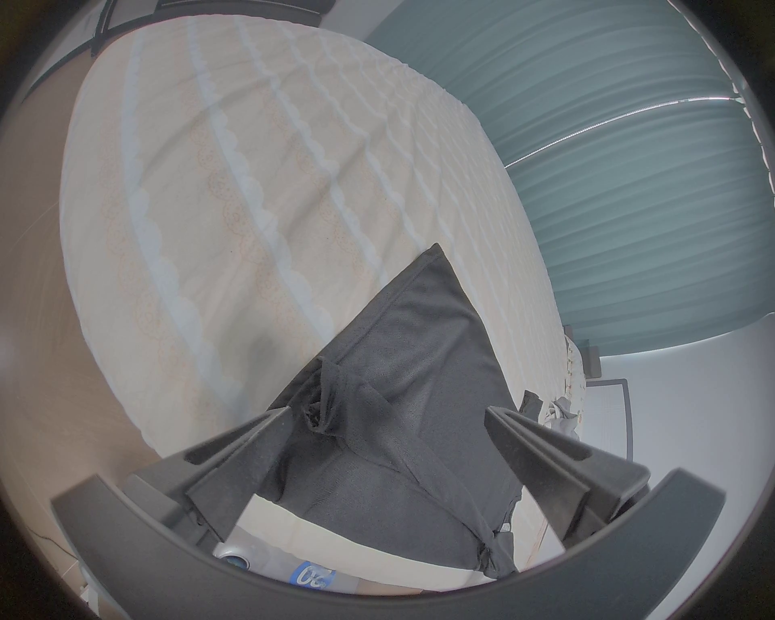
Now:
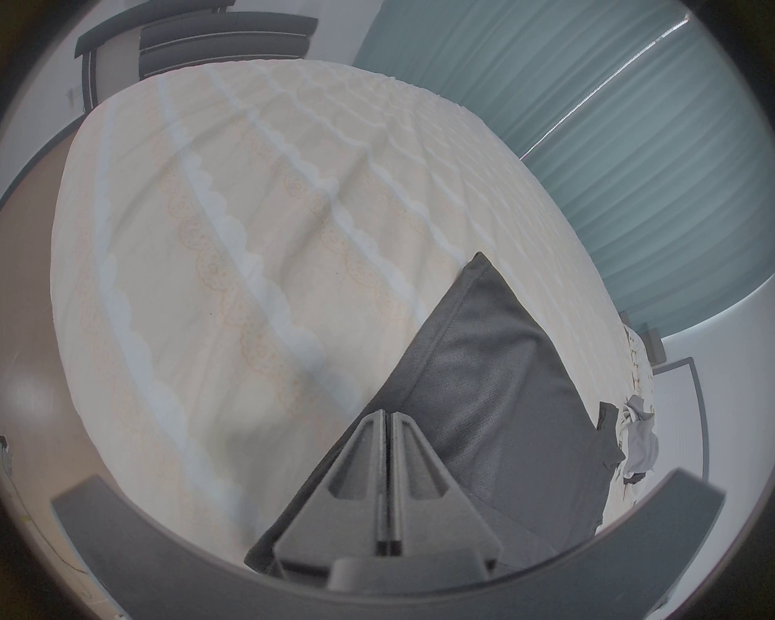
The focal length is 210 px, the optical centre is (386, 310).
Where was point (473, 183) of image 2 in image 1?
[449, 184]
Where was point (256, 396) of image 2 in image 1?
[260, 316]
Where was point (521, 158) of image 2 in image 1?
[506, 166]
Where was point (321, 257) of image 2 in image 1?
[318, 224]
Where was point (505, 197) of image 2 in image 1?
[475, 201]
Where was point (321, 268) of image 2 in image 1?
[317, 232]
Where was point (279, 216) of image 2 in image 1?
[290, 185]
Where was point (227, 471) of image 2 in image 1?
[231, 371]
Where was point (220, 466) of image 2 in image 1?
[226, 366]
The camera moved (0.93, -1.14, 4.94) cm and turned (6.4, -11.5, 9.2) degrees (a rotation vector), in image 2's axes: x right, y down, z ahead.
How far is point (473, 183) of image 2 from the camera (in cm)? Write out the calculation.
Same point in image 1: (449, 184)
Lens distortion: too large to triangulate
Depth ≈ 28.8 cm
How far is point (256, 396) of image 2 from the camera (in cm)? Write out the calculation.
Same point in image 1: (260, 316)
Lens distortion: too large to triangulate
Depth ≈ 8.5 cm
